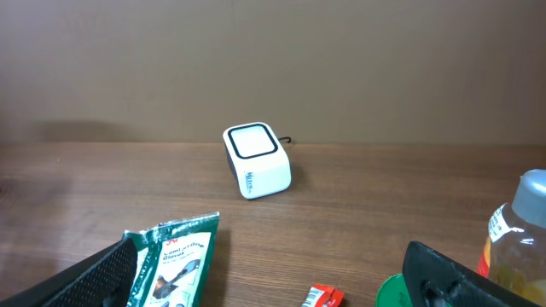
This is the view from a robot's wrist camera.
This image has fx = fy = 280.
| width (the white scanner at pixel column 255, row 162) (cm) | 9.3 |
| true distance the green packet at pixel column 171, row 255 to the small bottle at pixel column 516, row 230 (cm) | 31.9 |
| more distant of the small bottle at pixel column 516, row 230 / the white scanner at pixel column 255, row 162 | white scanner |
